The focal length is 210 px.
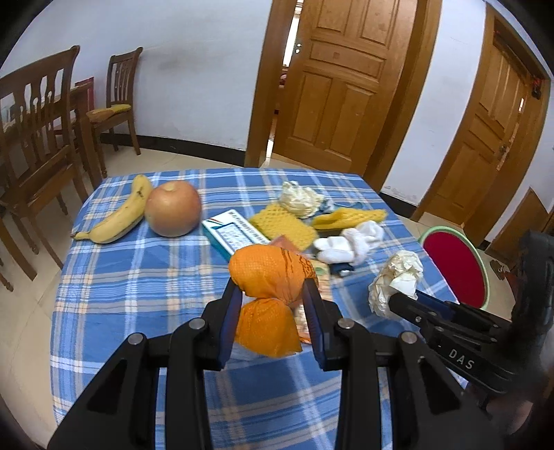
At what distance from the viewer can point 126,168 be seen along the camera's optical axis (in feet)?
4.312

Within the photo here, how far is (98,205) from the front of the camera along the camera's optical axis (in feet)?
0.846

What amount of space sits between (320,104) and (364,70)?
0.436m

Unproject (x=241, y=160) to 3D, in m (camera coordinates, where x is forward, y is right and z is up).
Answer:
(1.481, -0.244, 0.501)

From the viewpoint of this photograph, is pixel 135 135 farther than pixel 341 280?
Yes

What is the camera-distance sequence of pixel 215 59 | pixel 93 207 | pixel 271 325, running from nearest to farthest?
pixel 271 325, pixel 93 207, pixel 215 59

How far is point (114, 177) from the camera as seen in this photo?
1.033 feet

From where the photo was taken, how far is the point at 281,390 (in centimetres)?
14.8

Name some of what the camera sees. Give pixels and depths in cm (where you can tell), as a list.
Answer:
- orange foam net (272, 277)
- bench (139, 284): 19.0 cm

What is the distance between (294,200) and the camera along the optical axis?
0.294 meters

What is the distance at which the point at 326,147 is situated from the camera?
1.552 meters

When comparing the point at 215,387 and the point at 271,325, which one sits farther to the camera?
the point at 215,387

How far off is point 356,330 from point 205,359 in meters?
0.058

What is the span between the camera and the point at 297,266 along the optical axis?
120 mm

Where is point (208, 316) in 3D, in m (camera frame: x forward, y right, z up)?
(0.084, -0.029, -0.038)

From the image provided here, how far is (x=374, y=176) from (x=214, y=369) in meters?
1.511

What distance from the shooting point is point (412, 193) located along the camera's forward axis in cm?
132.0

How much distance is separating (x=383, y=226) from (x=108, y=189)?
502mm
